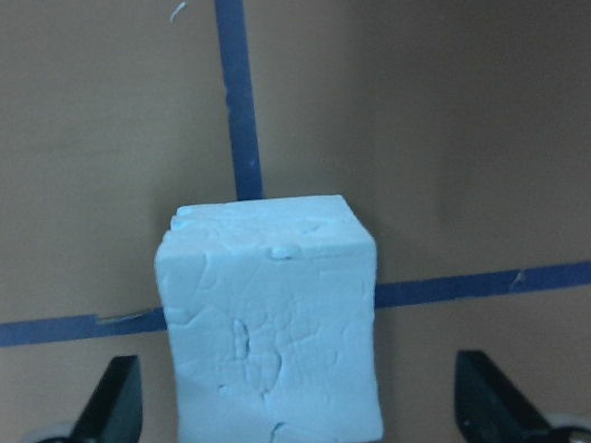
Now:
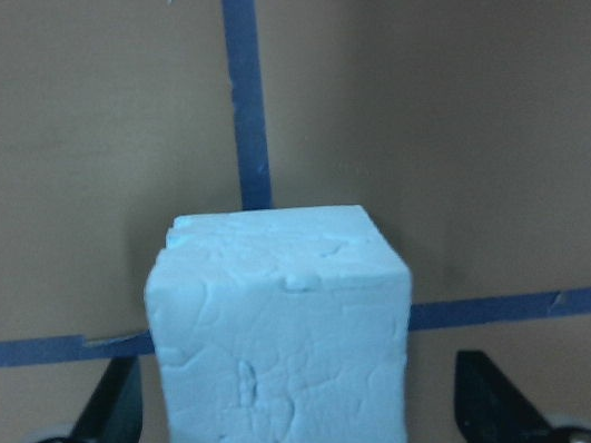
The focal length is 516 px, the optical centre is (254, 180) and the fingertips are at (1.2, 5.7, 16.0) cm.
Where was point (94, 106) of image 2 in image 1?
[106, 110]
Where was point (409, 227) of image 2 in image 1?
[385, 214]
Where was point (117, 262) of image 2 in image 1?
[128, 248]
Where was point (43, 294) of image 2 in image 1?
[61, 278]
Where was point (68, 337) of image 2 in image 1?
[83, 317]
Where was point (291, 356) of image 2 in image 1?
[277, 315]
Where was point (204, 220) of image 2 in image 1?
[203, 209]
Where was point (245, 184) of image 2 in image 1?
[239, 178]
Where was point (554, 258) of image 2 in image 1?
[515, 241]
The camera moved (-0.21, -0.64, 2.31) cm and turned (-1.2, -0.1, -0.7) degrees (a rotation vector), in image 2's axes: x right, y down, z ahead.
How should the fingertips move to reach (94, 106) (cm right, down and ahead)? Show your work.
Same point in image 1: (106, 110)
Lens distortion: small, but the shift is too small to rely on once the turn is undone
Depth ≈ 16.2 cm
Right of the camera = (x - centre x) * depth / focal length = (94 - 254) * 16.2 / 516 = -5.0 cm
Down from the camera = (y - centre y) * depth / focal length = (106 - 180) * 16.2 / 516 = -2.3 cm
Offset = (right, down, depth) - fingertips = (-5.0, -2.3, 16.2) - (1.2, 5.7, 16.0) = (-6.2, -8.0, 0.2) cm
If I closed now, would that point be between the fingertips? no
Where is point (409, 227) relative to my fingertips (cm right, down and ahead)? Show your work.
Same point in image 1: (385, 214)
Lens distortion: small
Corrected for the turn = (385, 214) rotated by (1.2, 0.1, 0.7) degrees = (385, 205)
Disparity in x = 385 - 409 = -24 px
Pixels from centre = 385 - 254 = 131 px
Depth = (focal length * move right - pixels from centre * move ahead) / disparity = (516 * (-0.21) - 131 * 2.31) / (-24) = (-108.36 - 302.61) / (-24) = -410.97 / (-24) = 17.1 cm
Right of the camera = (x - centre x) * depth / focal length = (409 - 254) * 17.1 / 516 = 5.1 cm
Down from the camera = (y - centre y) * depth / focal length = (227 - 180) * 17.1 / 516 = 1.6 cm
Offset = (right, down, depth) - fingertips = (5.1, 1.6, 17.1) - (1.2, 5.7, 16.0) = (3.9, -4.1, 1.1) cm
If I closed now, would that point be between the fingertips? no
